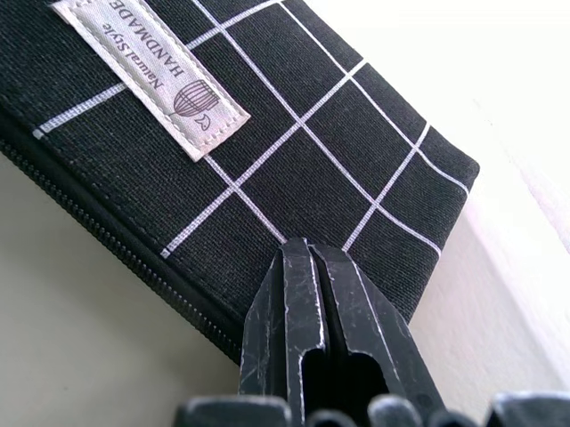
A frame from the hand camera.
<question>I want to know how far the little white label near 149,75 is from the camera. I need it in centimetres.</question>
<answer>Approx. 9.7 centimetres</answer>
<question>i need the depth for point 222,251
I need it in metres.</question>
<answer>Approx. 0.090 metres</answer>
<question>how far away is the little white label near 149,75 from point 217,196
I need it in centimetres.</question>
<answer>Approx. 3.9 centimetres</answer>
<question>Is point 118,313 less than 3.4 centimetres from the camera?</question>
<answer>No</answer>
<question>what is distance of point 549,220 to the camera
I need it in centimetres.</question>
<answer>Approx. 18.4 centimetres</answer>
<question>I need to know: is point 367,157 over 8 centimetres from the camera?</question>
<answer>Yes</answer>
